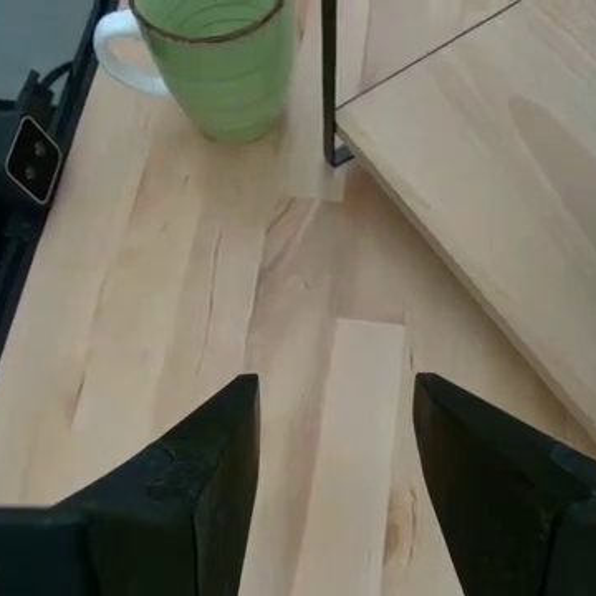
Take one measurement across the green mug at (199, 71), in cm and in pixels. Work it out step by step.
True size ≈ 11.5 cm
Edges: (105, 71), (290, 71)
Apparent size = 290 - 105 = 185 px
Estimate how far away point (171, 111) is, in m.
0.381
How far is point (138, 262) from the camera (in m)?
0.342
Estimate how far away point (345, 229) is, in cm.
34.2
